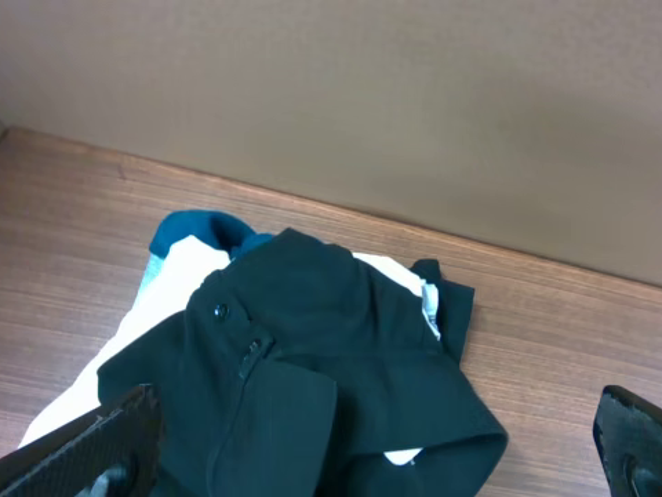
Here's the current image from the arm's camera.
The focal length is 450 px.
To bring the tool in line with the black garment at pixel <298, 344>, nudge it left.
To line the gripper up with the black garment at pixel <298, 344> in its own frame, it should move 5.3 centimetres left and 10.8 centimetres down.
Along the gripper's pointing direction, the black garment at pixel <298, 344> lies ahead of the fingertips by 15.9 centimetres.
